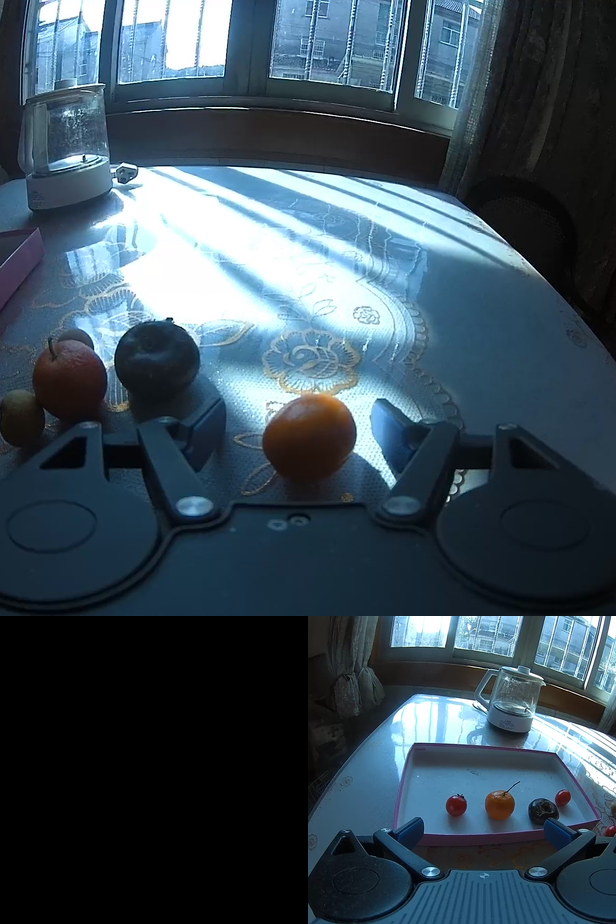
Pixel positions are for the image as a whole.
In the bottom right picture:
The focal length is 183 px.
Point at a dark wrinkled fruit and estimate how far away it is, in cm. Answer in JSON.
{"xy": [543, 810], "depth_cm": 25.2}
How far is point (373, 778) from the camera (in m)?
0.269
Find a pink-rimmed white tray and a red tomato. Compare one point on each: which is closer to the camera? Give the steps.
Pink-rimmed white tray: at (474, 747), depth ≈ 34.3 cm
Red tomato: at (456, 805), depth ≈ 23.4 cm
Comparison: 23.4 < 34.3
Closer: red tomato
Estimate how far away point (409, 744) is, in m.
0.364
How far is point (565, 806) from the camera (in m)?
0.302
